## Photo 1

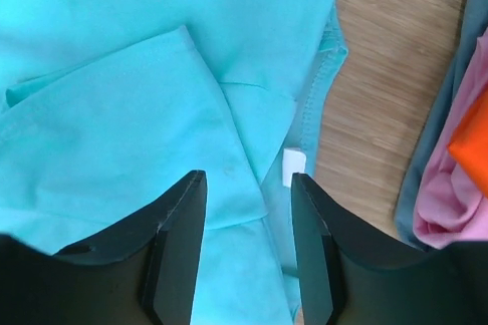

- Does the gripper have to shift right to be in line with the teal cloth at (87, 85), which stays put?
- No.
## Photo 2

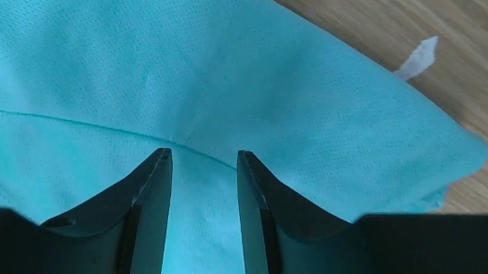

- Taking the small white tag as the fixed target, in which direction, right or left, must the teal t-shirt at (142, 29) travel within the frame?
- Right.
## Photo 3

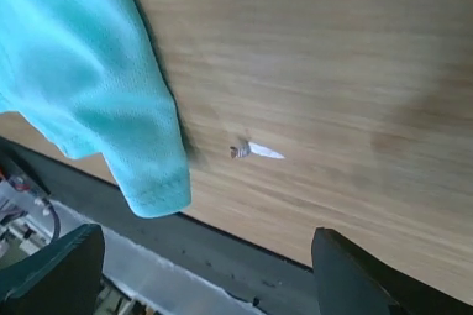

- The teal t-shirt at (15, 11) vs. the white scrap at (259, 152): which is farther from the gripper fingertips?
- The teal t-shirt.
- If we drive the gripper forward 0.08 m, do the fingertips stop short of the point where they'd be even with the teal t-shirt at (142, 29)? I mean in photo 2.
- No.
